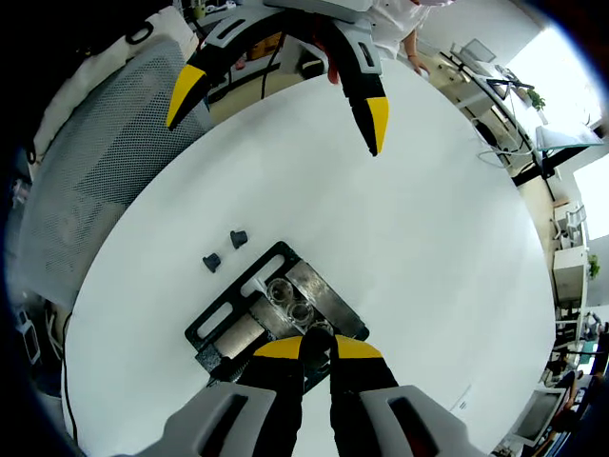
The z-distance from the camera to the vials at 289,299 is 150 millimetres.
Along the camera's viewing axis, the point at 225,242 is 198 millimetres out.
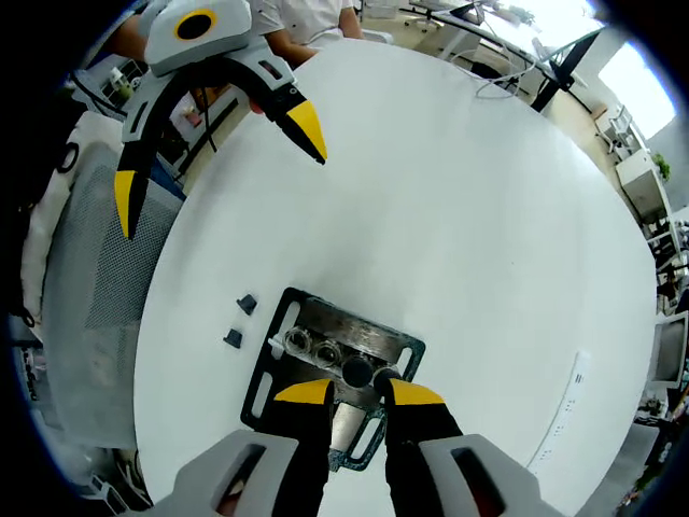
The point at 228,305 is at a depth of 203 millimetres.
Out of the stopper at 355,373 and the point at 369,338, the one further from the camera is the point at 369,338.
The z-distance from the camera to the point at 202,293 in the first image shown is 184 millimetres.
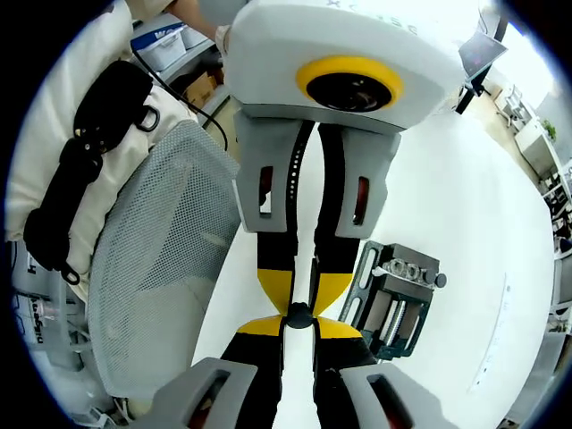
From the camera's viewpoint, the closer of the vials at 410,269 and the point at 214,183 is the vials at 410,269.
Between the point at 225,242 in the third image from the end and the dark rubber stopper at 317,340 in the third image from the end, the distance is 137 millimetres.
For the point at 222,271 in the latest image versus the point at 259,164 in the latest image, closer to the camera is the point at 259,164 in the latest image.
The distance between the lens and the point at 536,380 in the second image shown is 189 millimetres.
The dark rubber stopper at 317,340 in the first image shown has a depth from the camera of 121 millimetres.
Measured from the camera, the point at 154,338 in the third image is 213 millimetres away.
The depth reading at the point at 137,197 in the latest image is 178 millimetres.
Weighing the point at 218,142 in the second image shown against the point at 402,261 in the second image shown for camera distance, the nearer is the point at 402,261 in the second image shown.
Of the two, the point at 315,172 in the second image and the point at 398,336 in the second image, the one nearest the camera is the point at 398,336 in the second image.
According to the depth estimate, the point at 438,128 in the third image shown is 319 millimetres from the camera.
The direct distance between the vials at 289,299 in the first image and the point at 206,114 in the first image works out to 265 millimetres.
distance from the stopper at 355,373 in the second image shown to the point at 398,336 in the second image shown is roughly 44 millimetres
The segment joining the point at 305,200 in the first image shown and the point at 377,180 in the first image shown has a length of 94 millimetres.
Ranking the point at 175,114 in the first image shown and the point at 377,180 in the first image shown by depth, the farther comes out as the point at 377,180 in the first image shown.
